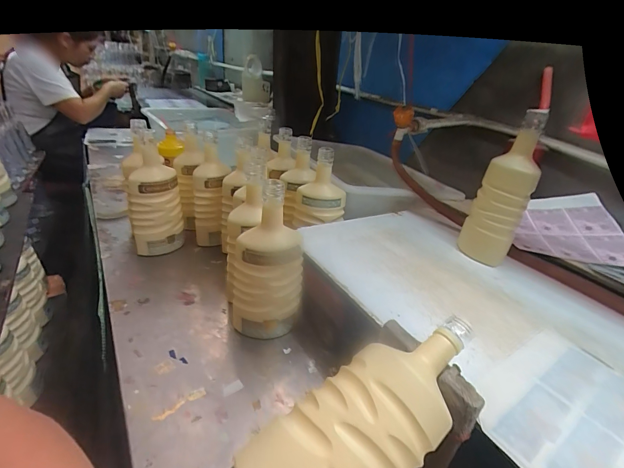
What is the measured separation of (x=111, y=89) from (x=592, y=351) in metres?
1.473

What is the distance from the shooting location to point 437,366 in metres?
0.314

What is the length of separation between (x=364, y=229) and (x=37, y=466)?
554mm

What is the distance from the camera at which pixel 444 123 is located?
0.770 meters

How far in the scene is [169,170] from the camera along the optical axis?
633 millimetres

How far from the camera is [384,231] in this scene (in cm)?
65.6

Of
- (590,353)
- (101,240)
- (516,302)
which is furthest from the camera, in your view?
(101,240)

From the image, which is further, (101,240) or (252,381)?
(101,240)

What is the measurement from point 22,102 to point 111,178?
1.650 ft

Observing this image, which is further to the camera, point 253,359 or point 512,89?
point 512,89

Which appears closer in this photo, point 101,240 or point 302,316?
point 302,316

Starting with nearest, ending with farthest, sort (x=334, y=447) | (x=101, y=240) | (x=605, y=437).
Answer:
(x=334, y=447)
(x=605, y=437)
(x=101, y=240)

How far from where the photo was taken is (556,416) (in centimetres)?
31.5

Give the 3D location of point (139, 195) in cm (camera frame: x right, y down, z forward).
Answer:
(-32.7, -7.4, 60.6)

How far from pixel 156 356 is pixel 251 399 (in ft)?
0.522

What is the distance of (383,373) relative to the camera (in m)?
0.296

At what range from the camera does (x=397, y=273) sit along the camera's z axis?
0.516 meters

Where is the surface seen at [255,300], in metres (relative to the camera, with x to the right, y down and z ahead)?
(-0.086, 0.102, 0.490)

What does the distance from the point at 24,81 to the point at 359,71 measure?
109.9cm

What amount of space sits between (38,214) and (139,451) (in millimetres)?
1196

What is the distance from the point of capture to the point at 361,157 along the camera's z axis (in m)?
0.962

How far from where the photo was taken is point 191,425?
0.394 meters

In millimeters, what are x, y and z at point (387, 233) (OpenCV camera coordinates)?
(153, 0, 649)
